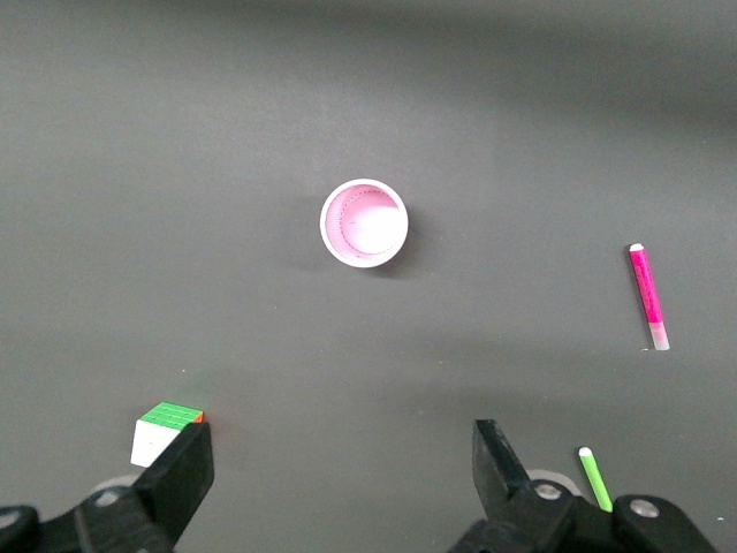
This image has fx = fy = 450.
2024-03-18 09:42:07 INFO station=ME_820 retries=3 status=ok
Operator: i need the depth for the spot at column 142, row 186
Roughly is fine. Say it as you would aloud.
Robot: five hundred sixty-six millimetres
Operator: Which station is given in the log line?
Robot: ME_820
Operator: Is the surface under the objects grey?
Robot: Yes, it's grey.
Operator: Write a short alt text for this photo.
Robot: A robot gripper over a grey surface with a pink cup, two markers and a puzzle cube.
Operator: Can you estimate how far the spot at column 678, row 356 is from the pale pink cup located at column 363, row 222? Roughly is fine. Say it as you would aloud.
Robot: four hundred fifteen millimetres
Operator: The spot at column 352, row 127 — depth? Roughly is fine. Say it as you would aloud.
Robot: five hundred thirty-three millimetres
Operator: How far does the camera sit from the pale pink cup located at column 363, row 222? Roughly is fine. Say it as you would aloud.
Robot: five hundred thirty-six millimetres
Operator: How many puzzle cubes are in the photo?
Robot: One
